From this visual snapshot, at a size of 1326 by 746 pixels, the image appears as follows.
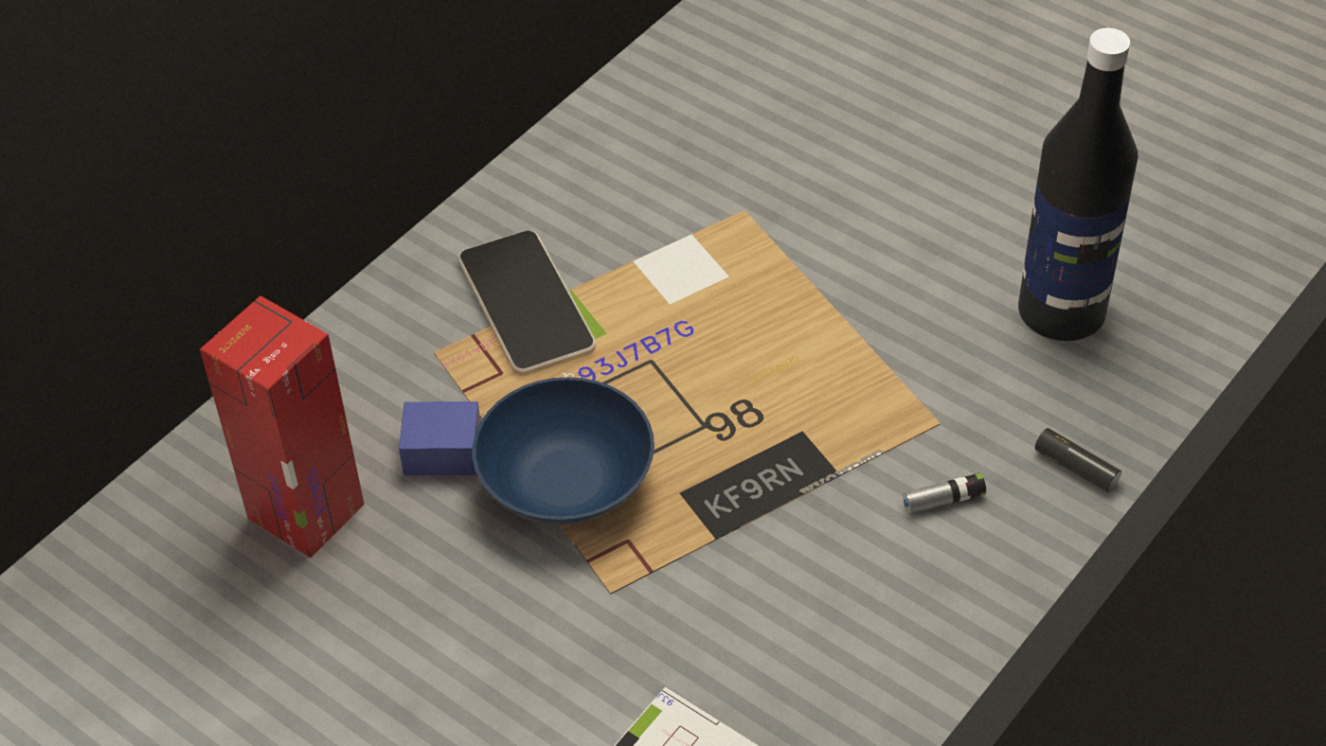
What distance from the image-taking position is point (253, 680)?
1.612 m

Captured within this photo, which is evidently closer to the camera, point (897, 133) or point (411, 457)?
point (411, 457)

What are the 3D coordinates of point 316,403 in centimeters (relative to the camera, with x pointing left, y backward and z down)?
(25.9, -159.1, 2.3)

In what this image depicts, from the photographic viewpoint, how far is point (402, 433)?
5.648 feet

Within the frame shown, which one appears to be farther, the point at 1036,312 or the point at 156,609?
the point at 1036,312

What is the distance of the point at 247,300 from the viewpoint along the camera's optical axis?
84.90 inches

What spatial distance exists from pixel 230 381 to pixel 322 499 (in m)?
0.147

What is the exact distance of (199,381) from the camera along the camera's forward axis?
2.154m

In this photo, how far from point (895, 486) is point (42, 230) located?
77.8cm

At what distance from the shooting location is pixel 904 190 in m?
1.942

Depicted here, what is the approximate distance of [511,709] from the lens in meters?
1.591

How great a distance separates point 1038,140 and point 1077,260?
269 millimetres

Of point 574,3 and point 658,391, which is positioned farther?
point 574,3

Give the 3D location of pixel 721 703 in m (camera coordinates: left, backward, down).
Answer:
(-0.044, -1.590, 0.248)

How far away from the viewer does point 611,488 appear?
1716 mm

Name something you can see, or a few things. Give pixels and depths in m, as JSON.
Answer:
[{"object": "box", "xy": [284, 424], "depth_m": 1.566}, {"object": "phone", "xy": [527, 302], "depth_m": 1.847}]

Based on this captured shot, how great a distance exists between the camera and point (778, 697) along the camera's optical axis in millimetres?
1593

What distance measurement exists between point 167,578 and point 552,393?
13.43 inches
